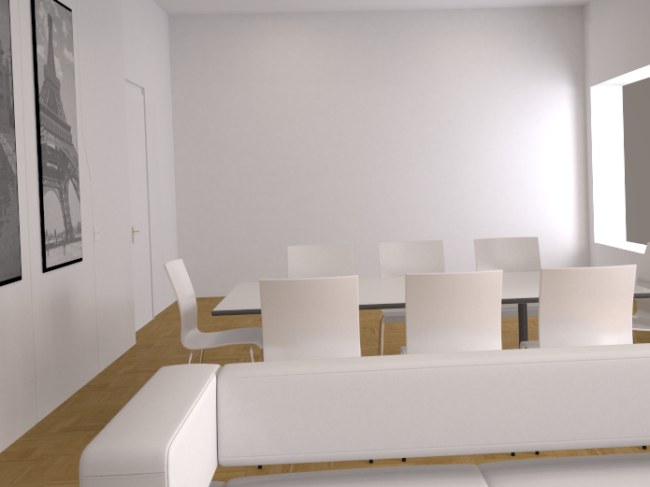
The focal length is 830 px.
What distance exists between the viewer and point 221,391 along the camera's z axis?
2.36 m

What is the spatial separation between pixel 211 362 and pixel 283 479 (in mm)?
4243

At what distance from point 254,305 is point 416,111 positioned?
6.24 meters

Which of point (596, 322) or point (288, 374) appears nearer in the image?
point (288, 374)

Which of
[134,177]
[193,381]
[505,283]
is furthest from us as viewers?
[134,177]

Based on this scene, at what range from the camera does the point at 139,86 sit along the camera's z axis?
8.58 meters

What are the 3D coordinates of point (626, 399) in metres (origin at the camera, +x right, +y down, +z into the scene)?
(0.86, 0.44, 2.33)

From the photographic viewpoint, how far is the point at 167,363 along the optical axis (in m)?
6.66

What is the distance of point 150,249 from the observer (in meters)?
8.85

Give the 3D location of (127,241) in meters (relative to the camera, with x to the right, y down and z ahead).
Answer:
(-1.71, -0.02, 7.35)

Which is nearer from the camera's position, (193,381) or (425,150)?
(193,381)

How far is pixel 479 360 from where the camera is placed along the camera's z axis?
93.5 inches

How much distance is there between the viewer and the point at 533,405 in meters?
2.34

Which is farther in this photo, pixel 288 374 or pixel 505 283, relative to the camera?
pixel 505 283

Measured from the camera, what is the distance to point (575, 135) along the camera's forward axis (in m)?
10.3

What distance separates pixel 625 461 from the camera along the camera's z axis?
7.96ft

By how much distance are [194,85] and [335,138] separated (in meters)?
1.86

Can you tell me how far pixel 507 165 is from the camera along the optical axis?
33.9 ft

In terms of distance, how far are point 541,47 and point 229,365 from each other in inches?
346

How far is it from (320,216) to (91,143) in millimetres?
4428

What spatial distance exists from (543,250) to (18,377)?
7179 millimetres

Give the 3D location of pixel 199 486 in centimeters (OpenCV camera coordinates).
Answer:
(-30, 59, 206)

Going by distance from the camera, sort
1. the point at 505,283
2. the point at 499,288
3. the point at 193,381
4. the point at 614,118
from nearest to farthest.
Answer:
the point at 193,381 < the point at 499,288 < the point at 505,283 < the point at 614,118
